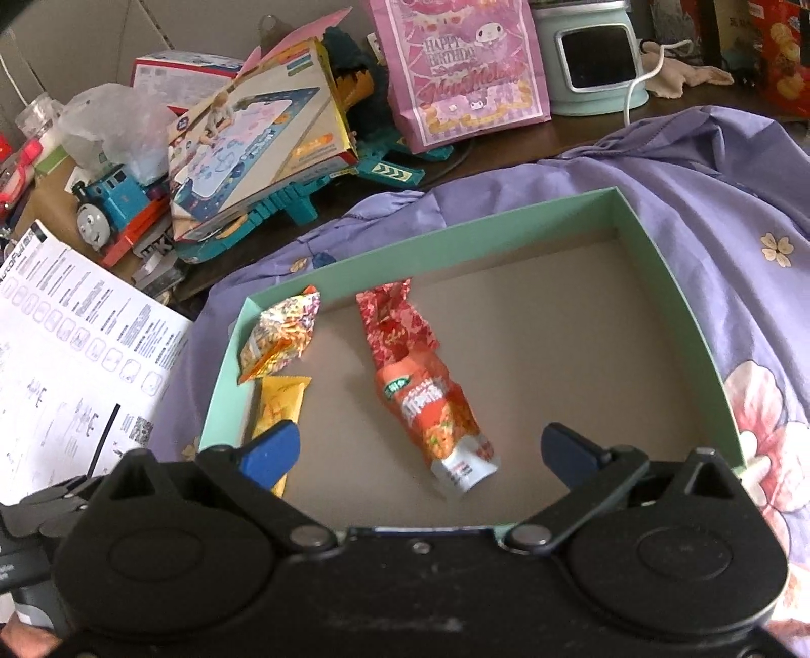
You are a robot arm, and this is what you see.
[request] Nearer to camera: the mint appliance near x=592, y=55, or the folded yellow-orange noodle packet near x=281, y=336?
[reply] The folded yellow-orange noodle packet.
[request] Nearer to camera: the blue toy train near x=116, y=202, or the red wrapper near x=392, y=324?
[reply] The red wrapper.
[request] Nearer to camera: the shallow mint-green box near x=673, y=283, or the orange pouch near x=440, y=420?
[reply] The shallow mint-green box.
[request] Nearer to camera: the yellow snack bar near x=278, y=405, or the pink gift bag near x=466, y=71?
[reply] The yellow snack bar.
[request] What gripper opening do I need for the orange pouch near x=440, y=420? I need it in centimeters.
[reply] 4.8 cm.
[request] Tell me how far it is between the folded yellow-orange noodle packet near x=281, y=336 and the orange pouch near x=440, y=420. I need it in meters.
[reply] 0.156 m.
